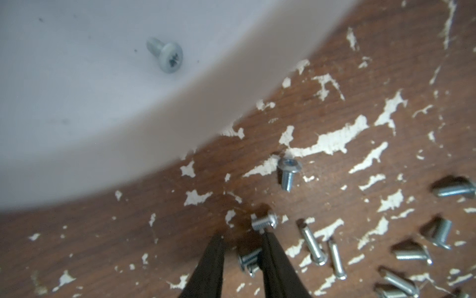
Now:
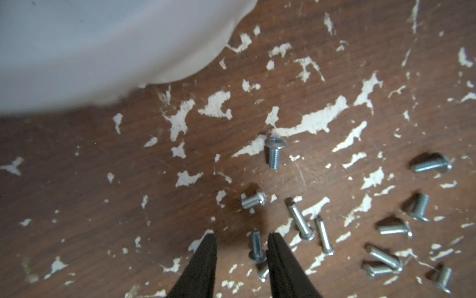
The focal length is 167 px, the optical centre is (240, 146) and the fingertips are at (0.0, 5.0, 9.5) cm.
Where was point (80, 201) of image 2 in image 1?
[88, 217]
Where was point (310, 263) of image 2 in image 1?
[320, 285]
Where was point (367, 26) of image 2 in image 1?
[394, 41]
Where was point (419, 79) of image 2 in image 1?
[448, 98]
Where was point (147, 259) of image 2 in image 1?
[154, 276]
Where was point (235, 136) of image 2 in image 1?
[246, 155]
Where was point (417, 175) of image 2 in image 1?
[439, 198]
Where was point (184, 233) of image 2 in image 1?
[192, 251]
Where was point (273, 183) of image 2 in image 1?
[284, 204]
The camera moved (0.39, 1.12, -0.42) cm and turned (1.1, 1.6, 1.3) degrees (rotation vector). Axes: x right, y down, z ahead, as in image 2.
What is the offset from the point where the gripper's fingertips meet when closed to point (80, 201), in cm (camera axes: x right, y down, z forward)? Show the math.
In image 1: (88, 217)
Lens distortion: small
Without the rotation = (88, 217) rotated by (-1.1, -1.6, -1.3) degrees = (80, 226)
Disparity in y = 226 − 201 = 25 px
Pixels from centre = 226 − 146 = 80 px
Depth = (focal length × move down − pixels from centre × move ahead) ÷ disparity = (167 × 1.12 − 80 × (-0.42)) ÷ 25 = (187.04 − (-33.6)) ÷ 25 = 220.64 ÷ 25 = 8.8 cm
Right of the camera ≈ -8.5 cm
Down from the camera ≈ 2.7 cm
Offset = (right, down, depth) − fingertips = (-8.5, 2.7, 8.8) − (0.0, 5.0, 9.5) = (-8.5, -2.3, -0.7) cm
Would the fingertips close on that exact spot? no
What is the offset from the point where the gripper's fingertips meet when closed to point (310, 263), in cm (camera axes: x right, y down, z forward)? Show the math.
In image 1: (320, 285)
Lens distortion: small, but non-square pixels can throw off triangulation
Depth ≈ 11.2 cm
Right of the camera ≈ 4.7 cm
Down from the camera ≈ 7.3 cm
Offset = (right, down, depth) − fingertips = (4.7, 7.3, 11.2) − (0.0, 5.0, 9.5) = (4.7, 2.3, 1.7) cm
Would the fingertips close on that exact spot? no
